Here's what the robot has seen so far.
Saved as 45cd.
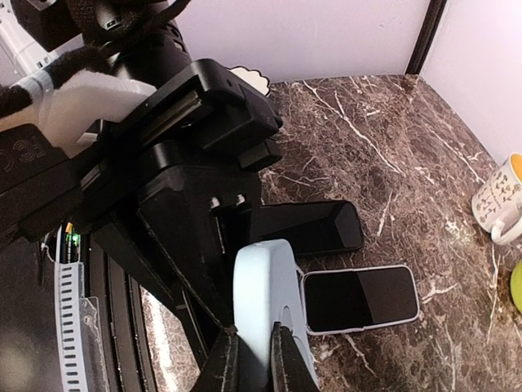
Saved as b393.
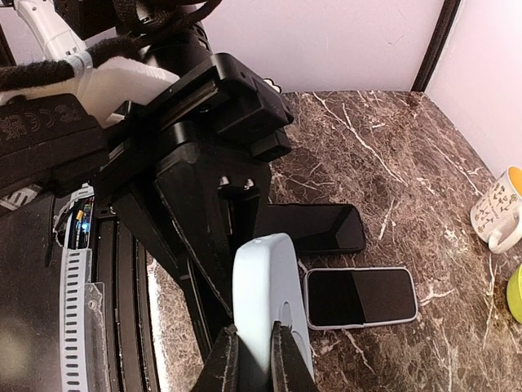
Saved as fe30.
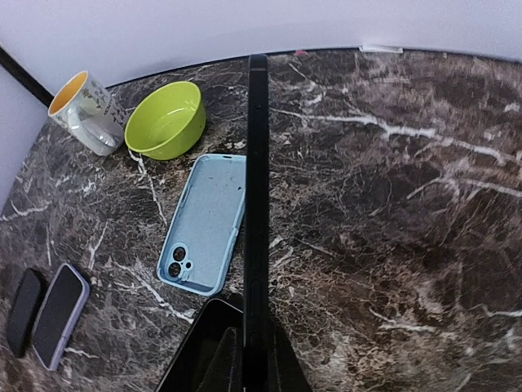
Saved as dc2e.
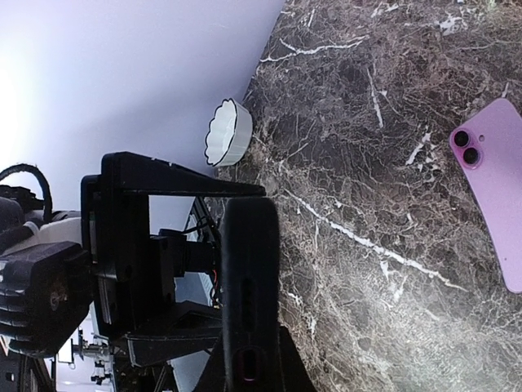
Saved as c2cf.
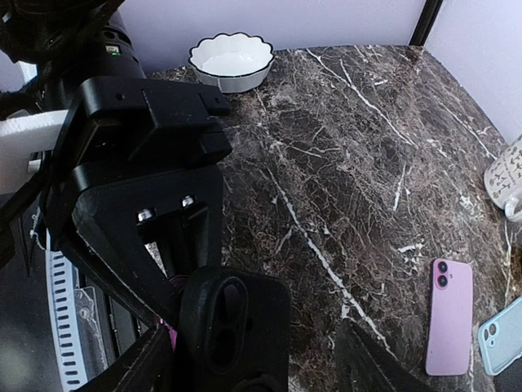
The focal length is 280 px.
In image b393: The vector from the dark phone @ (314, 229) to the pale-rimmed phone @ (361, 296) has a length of eleven centimetres.
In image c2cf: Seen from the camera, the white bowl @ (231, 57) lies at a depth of forty-five centimetres.
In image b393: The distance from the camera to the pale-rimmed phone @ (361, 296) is thirty-one centimetres.
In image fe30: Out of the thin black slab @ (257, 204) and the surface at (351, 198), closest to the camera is the thin black slab @ (257, 204).
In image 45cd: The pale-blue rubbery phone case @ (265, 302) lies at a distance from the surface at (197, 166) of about five centimetres.
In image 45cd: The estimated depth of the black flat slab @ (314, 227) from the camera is thirty-five centimetres.
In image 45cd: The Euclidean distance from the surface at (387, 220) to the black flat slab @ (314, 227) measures twelve centimetres.
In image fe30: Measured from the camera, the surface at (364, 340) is nineteen centimetres away.
